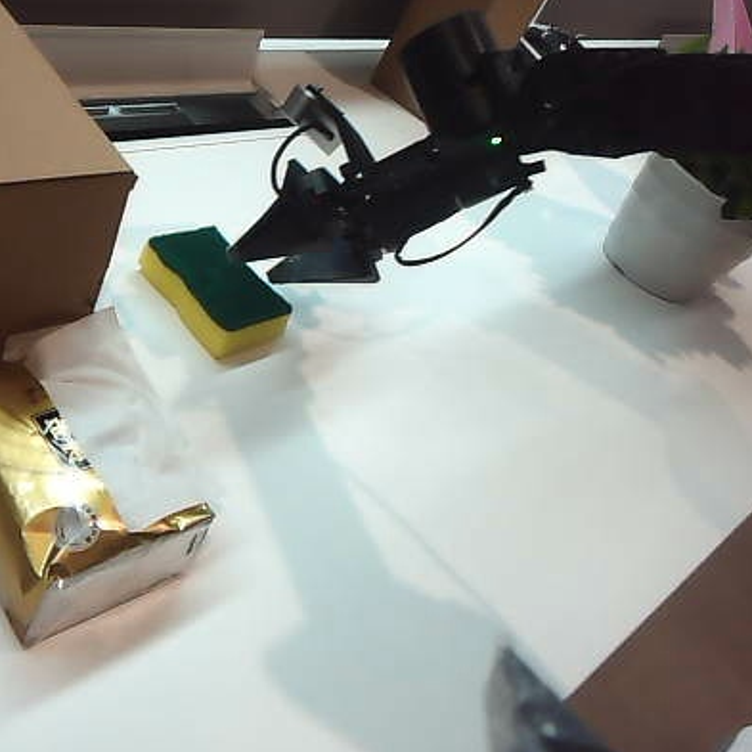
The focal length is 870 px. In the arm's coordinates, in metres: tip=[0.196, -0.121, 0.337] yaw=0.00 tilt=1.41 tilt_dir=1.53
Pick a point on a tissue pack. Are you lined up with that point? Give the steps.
Tissue pack: pixel (60, 504)
Going straight down, the gripper lands: below the image
Gap right in the image ≈ -0.015 m
Gap up in the image ≈ 0.223 m
Image right, in the arm's axes = (cos(yaw), sin(yaw)) = (cos(0.00), sin(0.00)) = (1.000, 0.000)
Image up, in the arm's axes = (-sin(yaw), cos(yaw)) = (0.000, 1.000)
Move = gap right × image right + gap up × image up = -0.015 × (1.000, 0.000) + 0.223 × (0.000, 1.000) = (-0.015, 0.223) m
Target = tip + move = (0.196, -0.121) + (-0.015, 0.223) = (0.181, 0.102) m
Distance to move = √((-0.015)² + 0.223²) = 0.224 m
Lined up (within 0.02 m)? 0.224 ≥ 0.02, so no
